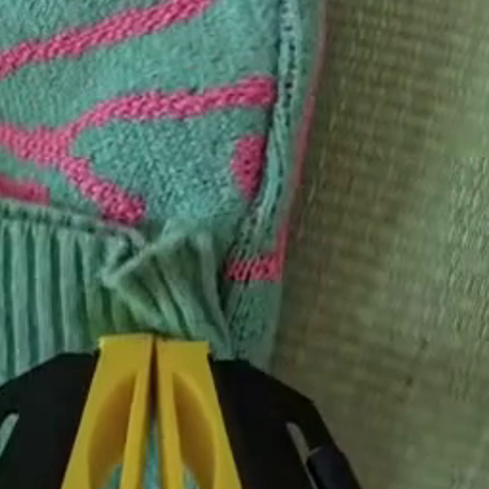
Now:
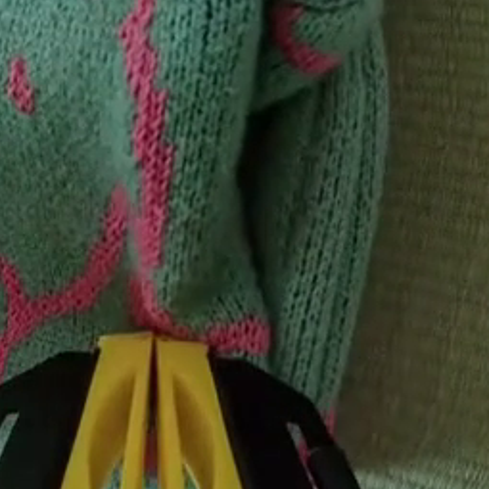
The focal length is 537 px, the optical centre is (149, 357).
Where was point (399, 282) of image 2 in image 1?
out of view
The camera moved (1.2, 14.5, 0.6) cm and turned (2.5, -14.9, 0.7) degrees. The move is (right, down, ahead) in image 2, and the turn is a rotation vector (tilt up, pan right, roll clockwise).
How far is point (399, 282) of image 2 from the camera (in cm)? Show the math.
Same point in image 1: out of view, so can't triangulate
Estimated depth ≈ 16.9 cm
